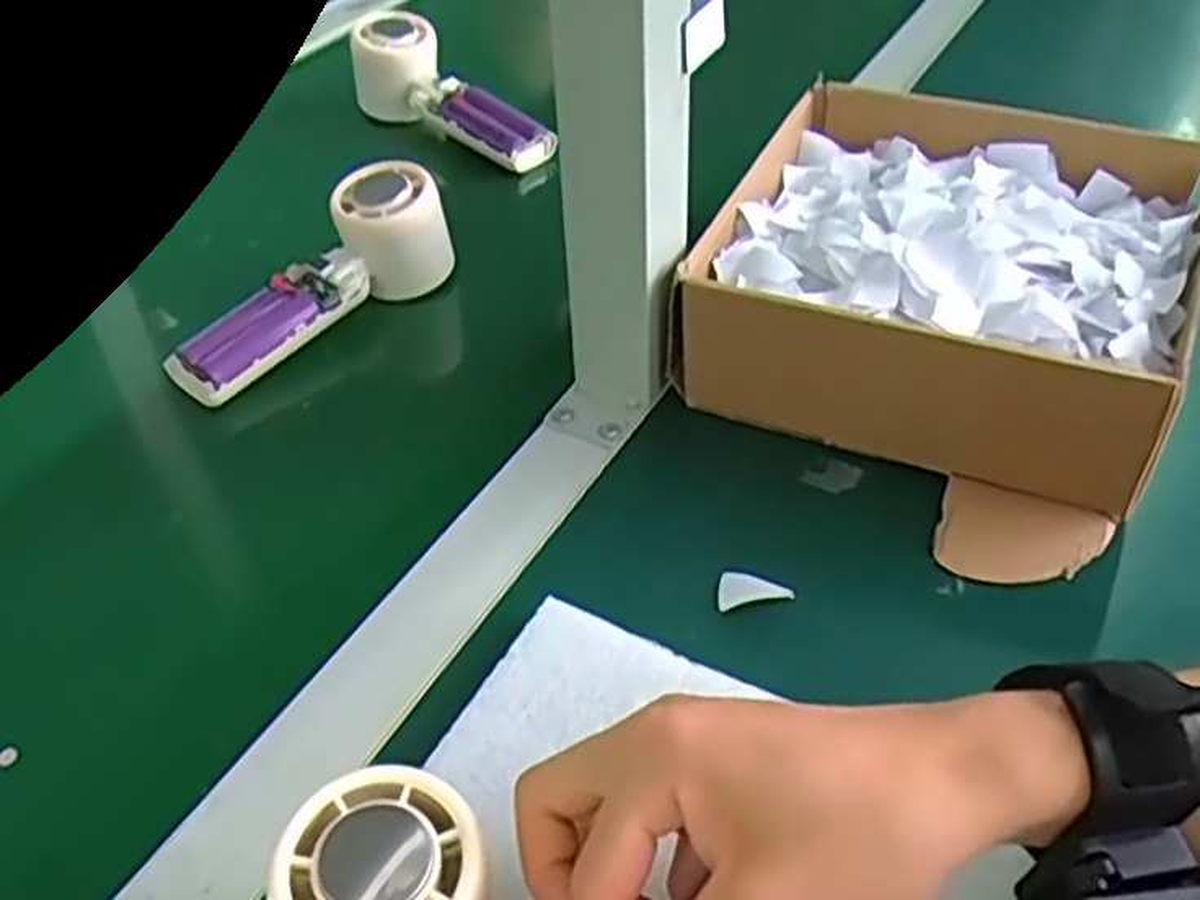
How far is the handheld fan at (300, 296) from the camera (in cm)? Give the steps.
Edge pixels: (163, 365), (444, 212)
Real size ≈ 16.5 cm
Size in the image = √((444 - 163)² + (365 - 212)²) = 320 px
Focal length ≈ 1050 px
Distance = focal length · real size / size in the image = 1050 · 16.5 / 320 = 54.1 cm
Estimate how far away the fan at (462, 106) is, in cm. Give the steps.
Edge pixels: (356, 22), (527, 173)
Real size ≈ 14.9 cm
Size in the image = √((527 - 356)² + (173 - 22)²) = 228 px
Distance = focal length · real size / size in the image = 1050 · 14.9 / 228 = 68.6 cm
